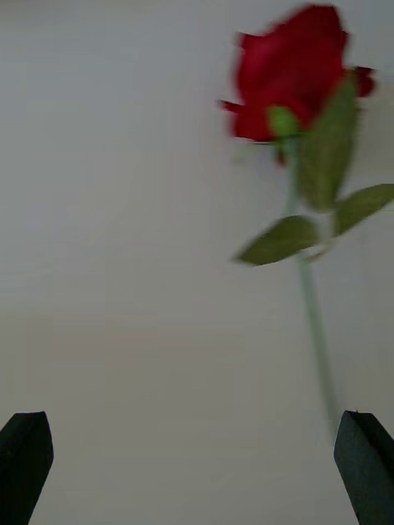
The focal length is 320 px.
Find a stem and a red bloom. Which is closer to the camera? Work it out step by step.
Stem: at (320, 349), depth ~ 28.3 cm
Red bloom: at (300, 64), depth ~ 17.3 cm
Depths: 17.3 < 28.3
Closer: red bloom
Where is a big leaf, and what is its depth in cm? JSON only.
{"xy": [285, 238], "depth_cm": 19.4}
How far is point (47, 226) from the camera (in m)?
0.243
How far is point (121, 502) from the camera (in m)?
0.289
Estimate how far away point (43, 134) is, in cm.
23.2
